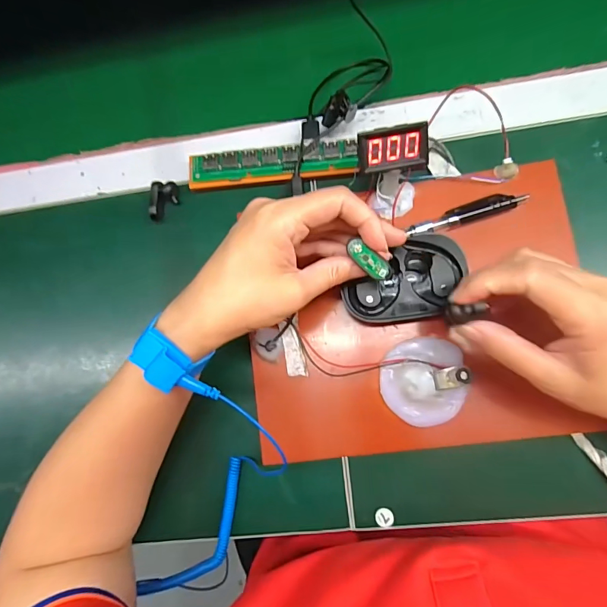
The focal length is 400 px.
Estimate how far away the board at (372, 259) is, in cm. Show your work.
Edge pixels: (347, 243), (390, 278)
True size ≈ 3.5 cm
Size in pixels = √((390 - 347)² + (278 - 243)²) = 55 px
Distance = focal length · true size / size in pixels = 400 · 3.5 / 55 = 25.5 cm
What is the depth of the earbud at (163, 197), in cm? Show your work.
Edge pixels: (157, 181), (157, 221)
True size ≈ 3.5 cm
Size in pixels = 221 - 181 = 40 px
Distance = focal length · true size / size in pixels = 400 · 3.5 / 40 = 35.0 cm
